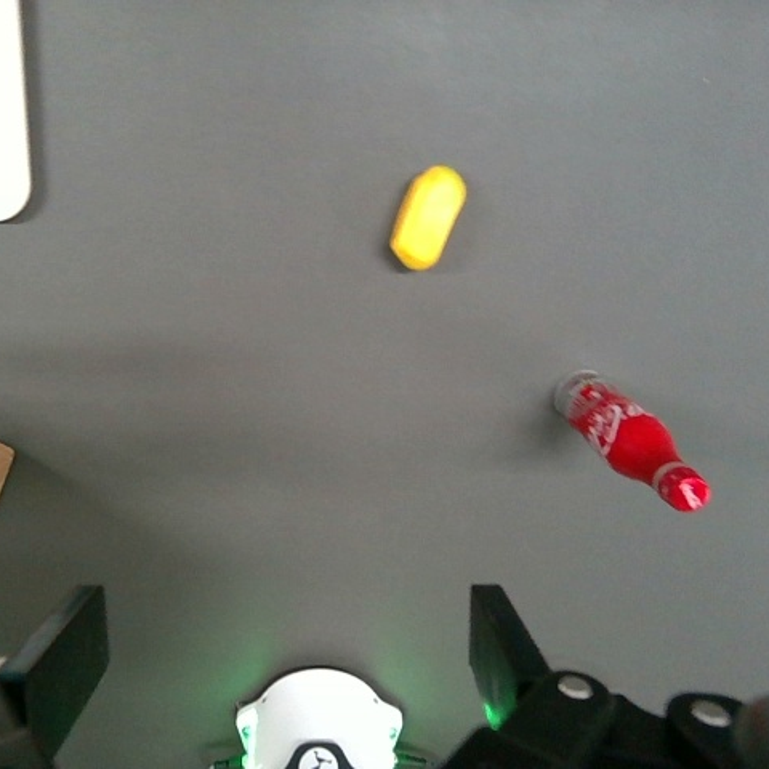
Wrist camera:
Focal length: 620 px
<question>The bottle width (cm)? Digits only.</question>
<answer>5.0</answer>
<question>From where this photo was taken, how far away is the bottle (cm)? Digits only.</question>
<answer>46.6</answer>
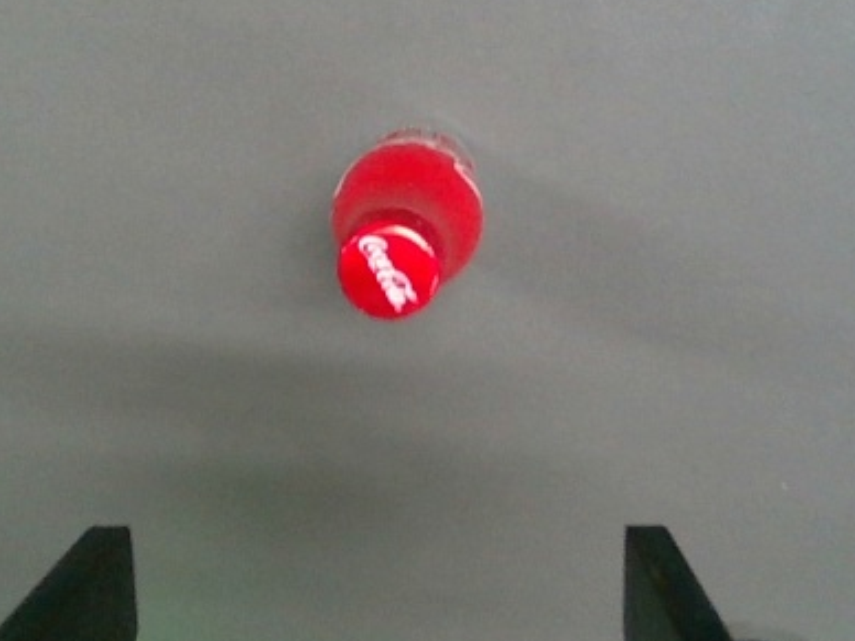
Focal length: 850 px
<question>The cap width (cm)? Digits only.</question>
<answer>2.6</answer>
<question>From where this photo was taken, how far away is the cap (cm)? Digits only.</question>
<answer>20.7</answer>
